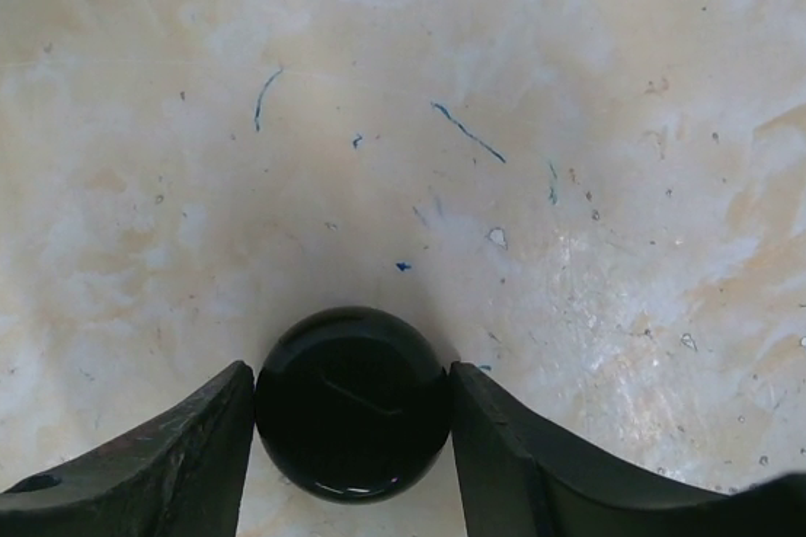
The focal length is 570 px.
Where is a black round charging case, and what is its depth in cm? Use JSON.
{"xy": [352, 403], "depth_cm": 13.7}
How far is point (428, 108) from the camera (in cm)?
14.9
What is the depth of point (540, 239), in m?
0.15
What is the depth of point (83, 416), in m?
0.16
